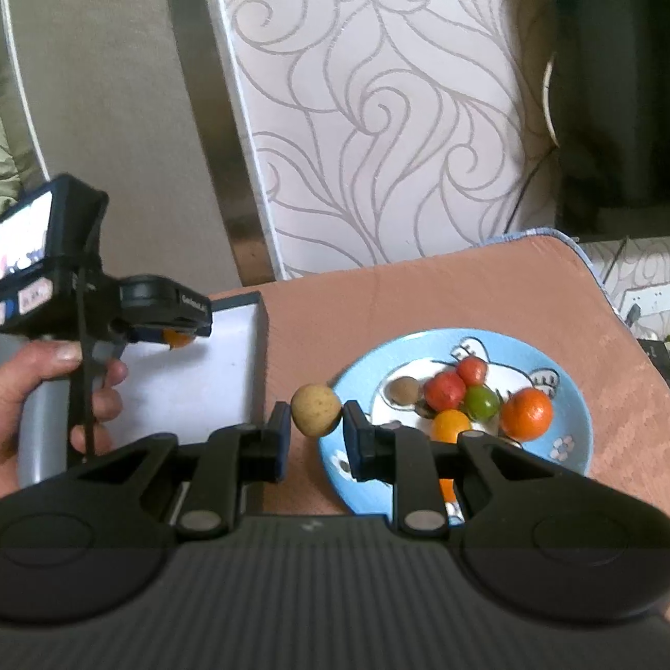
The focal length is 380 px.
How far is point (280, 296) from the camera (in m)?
0.50
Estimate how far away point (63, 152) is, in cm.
46.3
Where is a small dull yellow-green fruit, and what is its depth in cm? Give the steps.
Position in the image: (314, 405)
Endpoints: (316, 384), (316, 437)
Size in pixels = 437 − 384 = 53 px
True size ≈ 1.9 cm
Distance from the camera = focal length × true size ÷ size in pixels = 380 × 1.9 ÷ 53 = 13.6 cm
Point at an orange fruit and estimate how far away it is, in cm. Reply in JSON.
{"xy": [526, 415], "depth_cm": 23.4}
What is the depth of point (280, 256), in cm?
62.8
